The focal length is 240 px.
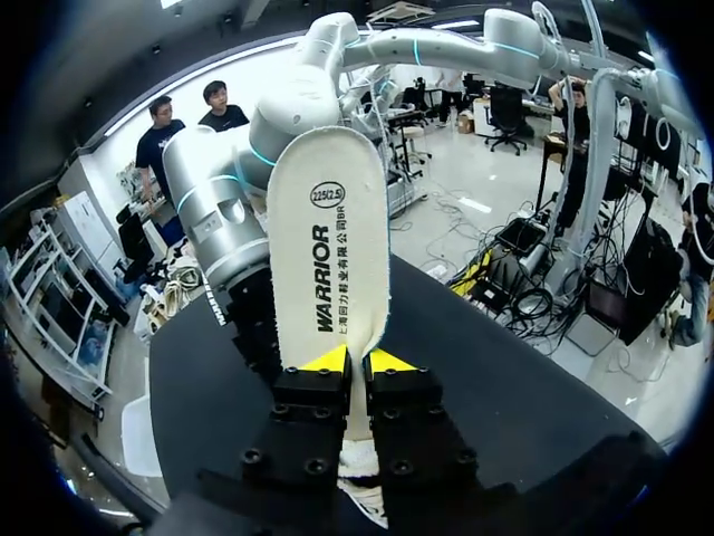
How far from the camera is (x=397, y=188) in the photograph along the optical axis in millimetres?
1755

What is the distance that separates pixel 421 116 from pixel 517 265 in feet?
5.928

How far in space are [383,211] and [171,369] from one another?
1.985ft

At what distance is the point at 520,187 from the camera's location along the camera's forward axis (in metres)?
1.926

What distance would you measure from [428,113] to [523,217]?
4446 millimetres

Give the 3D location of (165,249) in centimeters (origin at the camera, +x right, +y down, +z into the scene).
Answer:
(-310.4, -21.9, 283.4)

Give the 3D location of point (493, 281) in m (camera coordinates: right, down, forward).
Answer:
(0.702, 0.098, 1.091)

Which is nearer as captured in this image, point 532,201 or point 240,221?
point 240,221

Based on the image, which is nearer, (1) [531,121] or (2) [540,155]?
(2) [540,155]

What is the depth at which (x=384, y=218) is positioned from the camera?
10.8 centimetres

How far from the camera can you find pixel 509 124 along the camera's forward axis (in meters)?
2.394

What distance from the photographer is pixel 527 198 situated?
1780mm

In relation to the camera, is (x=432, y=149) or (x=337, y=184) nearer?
(x=337, y=184)

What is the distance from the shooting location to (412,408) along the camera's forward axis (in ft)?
0.230

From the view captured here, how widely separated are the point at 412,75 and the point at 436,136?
1.733 meters

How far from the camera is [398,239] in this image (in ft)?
5.707

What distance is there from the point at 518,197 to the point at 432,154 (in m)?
1.456

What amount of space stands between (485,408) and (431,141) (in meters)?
3.925

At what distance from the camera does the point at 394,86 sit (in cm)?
128.1

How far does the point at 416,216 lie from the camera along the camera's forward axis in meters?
1.906

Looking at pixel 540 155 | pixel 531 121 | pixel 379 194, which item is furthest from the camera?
pixel 531 121

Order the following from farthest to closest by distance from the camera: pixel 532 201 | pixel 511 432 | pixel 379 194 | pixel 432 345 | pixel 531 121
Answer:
pixel 531 121, pixel 532 201, pixel 432 345, pixel 511 432, pixel 379 194

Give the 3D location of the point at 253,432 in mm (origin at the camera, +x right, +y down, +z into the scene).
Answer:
(-165, 264, 270)
